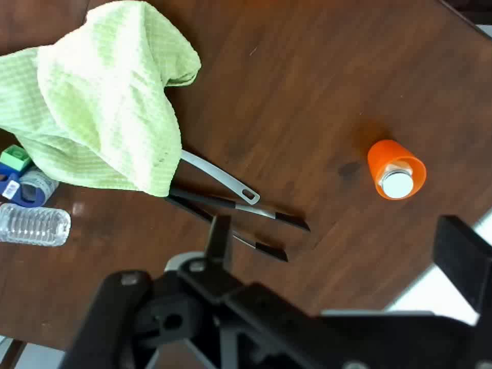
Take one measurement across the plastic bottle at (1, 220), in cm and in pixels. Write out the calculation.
Actual span ~ 6.2 cm
Edges: (0, 241), (3, 203)
Span in the image = sqrt((3 - 0)**2 + (241 - 203)**2) = 38 px
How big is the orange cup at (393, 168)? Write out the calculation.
Actual span ~ 7.5 cm
Edges: (371, 177), (419, 159)
Span in the image = sqrt((419 - 371)**2 + (177 - 159)**2) = 51 px
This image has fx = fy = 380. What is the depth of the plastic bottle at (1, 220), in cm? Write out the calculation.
Distance = focal length * actual span / span in the image = 380 * 6.2 / 38 = 62.0 cm
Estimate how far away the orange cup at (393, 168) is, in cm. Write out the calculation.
Distance = focal length * actual span / span in the image = 380 * 7.5 / 51 = 55.9 cm
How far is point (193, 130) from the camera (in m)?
0.604
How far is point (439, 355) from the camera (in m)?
0.083
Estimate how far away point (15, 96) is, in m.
0.508
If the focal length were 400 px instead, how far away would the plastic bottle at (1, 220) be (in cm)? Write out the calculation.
Distance = focal length * actual span / span in the image = 400 * 6.2 / 38 = 65.3 cm
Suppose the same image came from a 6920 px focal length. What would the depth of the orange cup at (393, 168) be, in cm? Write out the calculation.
Distance = focal length * actual span / span in the image = 6920 * 7.5 / 51 = 1017.6 cm
